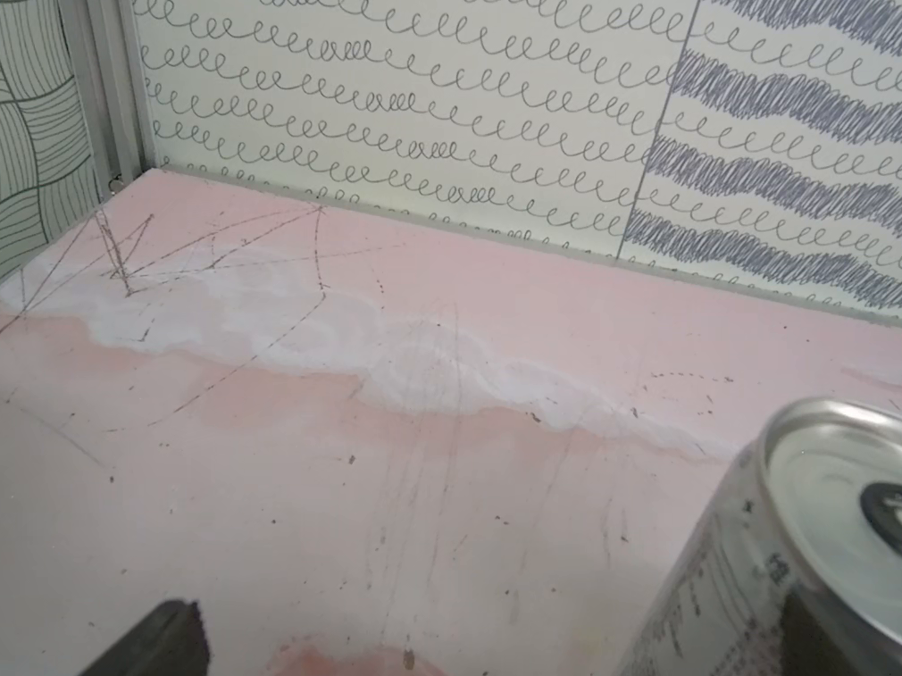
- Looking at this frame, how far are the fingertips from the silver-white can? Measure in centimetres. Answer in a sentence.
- The silver-white can is 6.9 cm away.
